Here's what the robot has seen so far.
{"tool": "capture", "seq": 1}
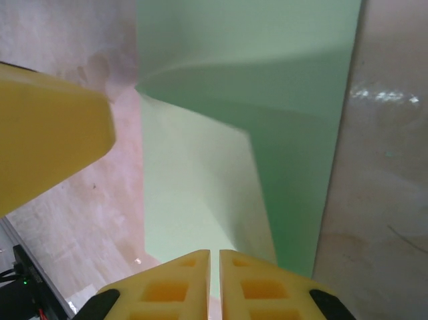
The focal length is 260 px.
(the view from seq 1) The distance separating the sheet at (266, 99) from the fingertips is 59 mm.
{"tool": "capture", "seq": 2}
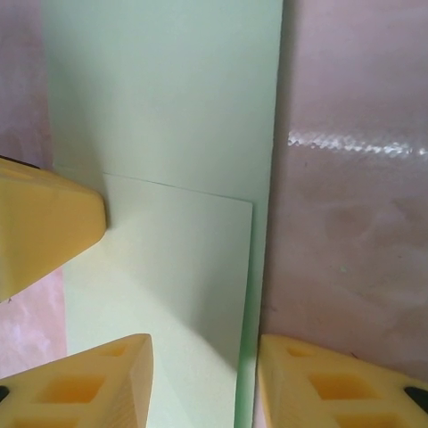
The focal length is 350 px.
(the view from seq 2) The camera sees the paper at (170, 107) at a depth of 96 mm.
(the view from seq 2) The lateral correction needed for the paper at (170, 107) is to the left.
